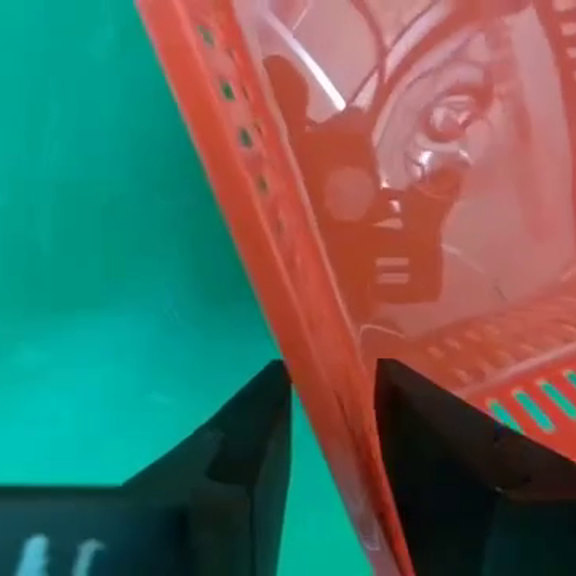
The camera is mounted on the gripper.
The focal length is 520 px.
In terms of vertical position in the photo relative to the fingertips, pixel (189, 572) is further down.
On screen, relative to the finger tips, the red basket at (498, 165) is higher.
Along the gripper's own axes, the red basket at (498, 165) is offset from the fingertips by 4 cm to the right, 4 cm up and 3 cm forward.
